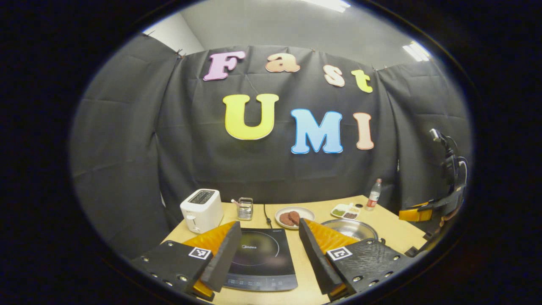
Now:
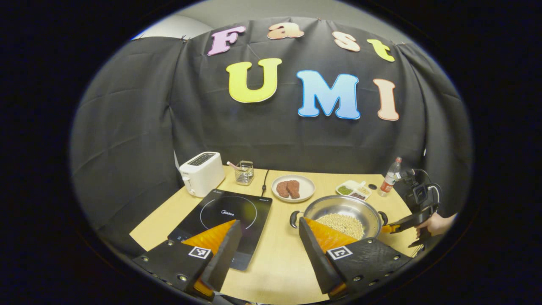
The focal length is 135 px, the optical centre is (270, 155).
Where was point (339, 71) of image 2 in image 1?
[327, 109]
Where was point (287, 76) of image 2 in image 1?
[282, 114]
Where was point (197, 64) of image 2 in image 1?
[190, 88]
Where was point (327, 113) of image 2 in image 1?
[316, 150]
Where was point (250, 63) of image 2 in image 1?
[248, 97]
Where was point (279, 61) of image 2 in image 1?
[276, 97]
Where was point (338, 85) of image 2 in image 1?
[325, 123]
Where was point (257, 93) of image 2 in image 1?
[254, 130]
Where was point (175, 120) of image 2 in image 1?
[161, 151]
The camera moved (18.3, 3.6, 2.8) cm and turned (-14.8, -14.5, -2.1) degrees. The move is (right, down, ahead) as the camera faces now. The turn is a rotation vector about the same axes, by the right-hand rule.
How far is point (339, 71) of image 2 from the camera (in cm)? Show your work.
Same point in image 1: (327, 109)
Lens distortion: too large to triangulate
Depth ~ 56.4 cm
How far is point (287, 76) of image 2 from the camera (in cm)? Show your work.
Same point in image 1: (282, 114)
Lens distortion: too large to triangulate
Depth ~ 64.2 cm
